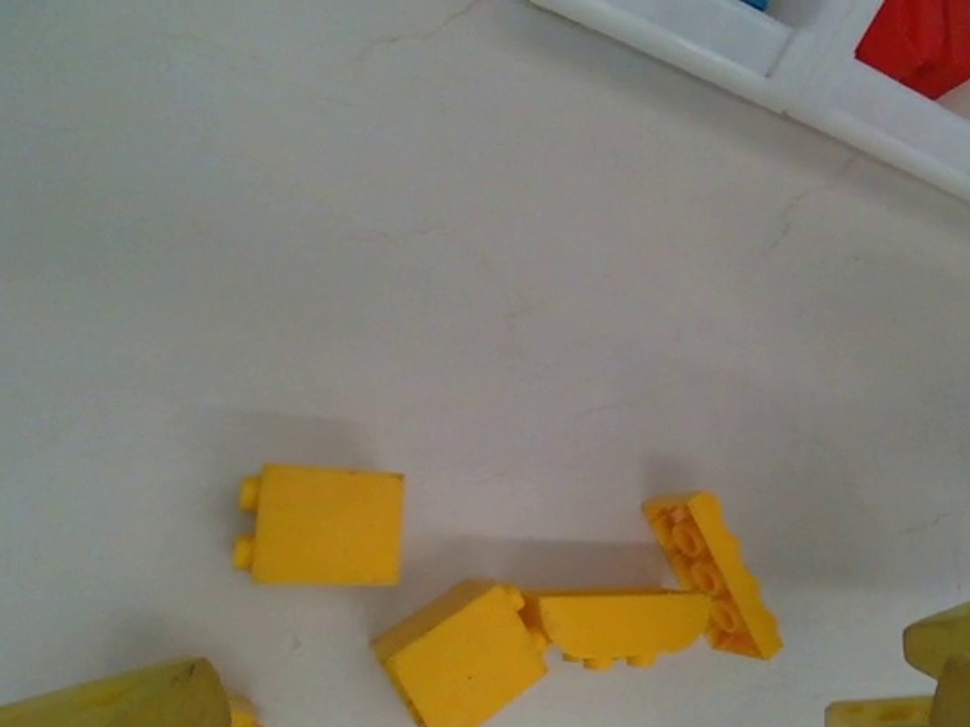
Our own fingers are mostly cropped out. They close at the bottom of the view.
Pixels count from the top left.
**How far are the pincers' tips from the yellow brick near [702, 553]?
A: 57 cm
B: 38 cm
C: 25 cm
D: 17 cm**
D

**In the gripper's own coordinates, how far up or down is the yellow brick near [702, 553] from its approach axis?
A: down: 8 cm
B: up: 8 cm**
A

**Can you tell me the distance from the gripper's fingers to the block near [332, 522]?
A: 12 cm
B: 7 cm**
A

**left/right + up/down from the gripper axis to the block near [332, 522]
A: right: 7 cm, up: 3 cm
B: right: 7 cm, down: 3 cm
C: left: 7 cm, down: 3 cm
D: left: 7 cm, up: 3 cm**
C

